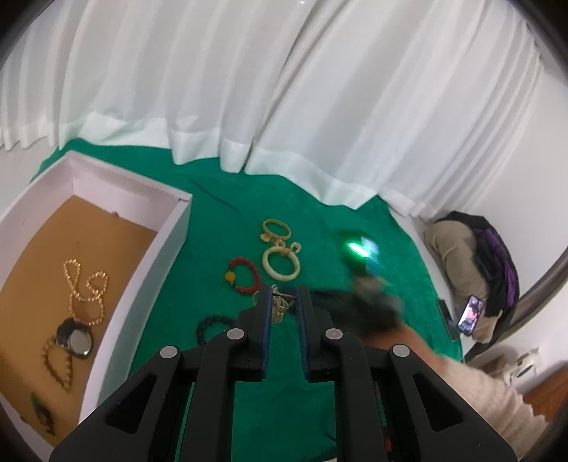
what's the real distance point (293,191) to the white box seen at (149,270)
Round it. Close to 48 cm.
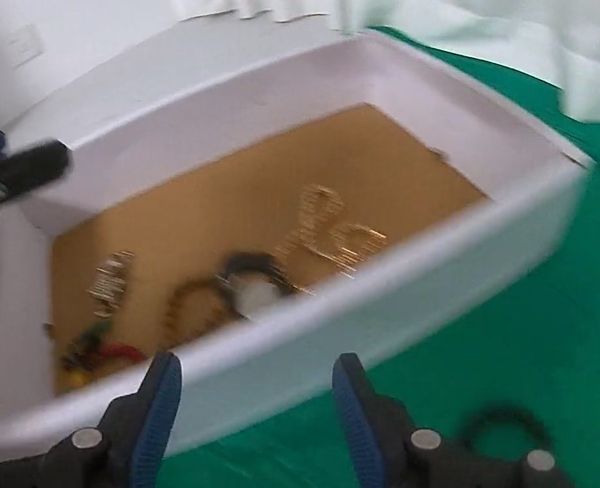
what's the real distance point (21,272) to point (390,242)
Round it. Close to 36 cm.
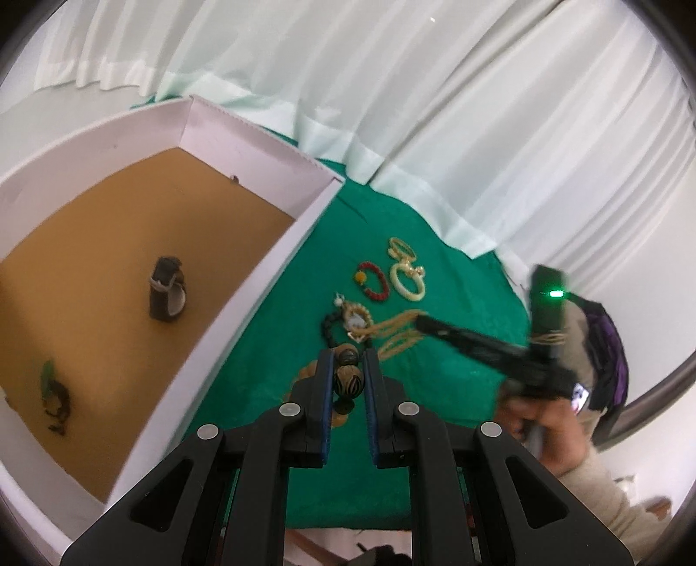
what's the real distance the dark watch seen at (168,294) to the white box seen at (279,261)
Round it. Close to 10 cm.
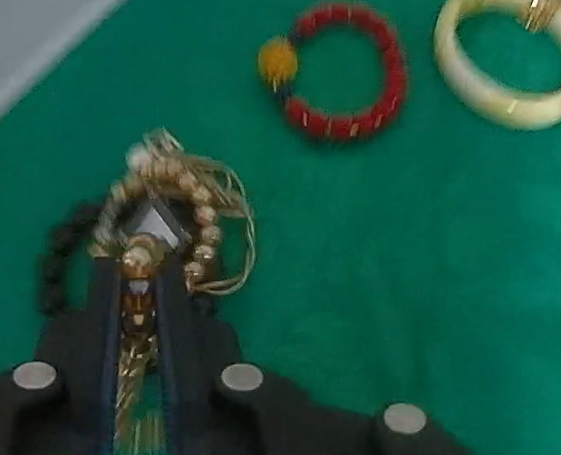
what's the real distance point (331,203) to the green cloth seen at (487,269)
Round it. Close to 7 cm.
